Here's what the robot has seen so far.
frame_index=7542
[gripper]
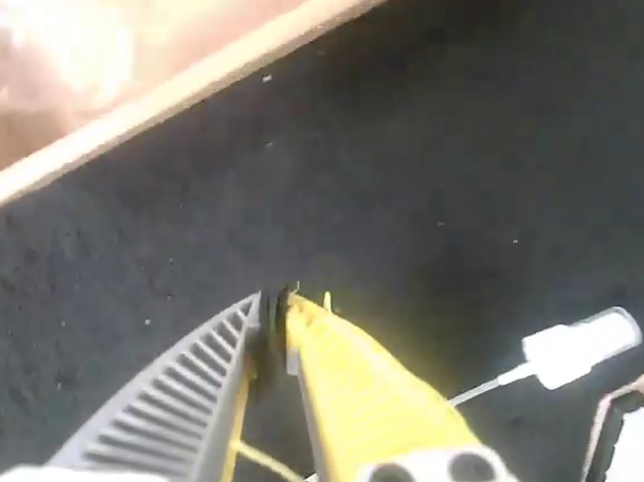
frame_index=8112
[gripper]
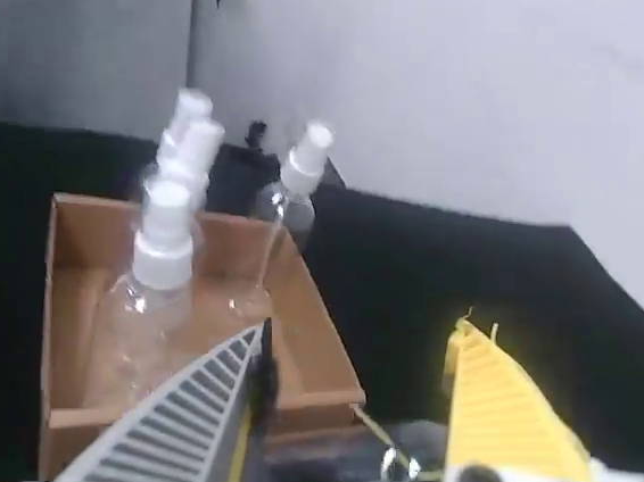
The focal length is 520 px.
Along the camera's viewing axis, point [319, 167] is 302 millimeters out.
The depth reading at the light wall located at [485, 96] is 762 millimeters.
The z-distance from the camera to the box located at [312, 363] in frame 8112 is 334 millimeters.
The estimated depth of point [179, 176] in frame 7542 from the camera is 210 millimeters.
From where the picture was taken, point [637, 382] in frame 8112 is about 511 millimeters away.
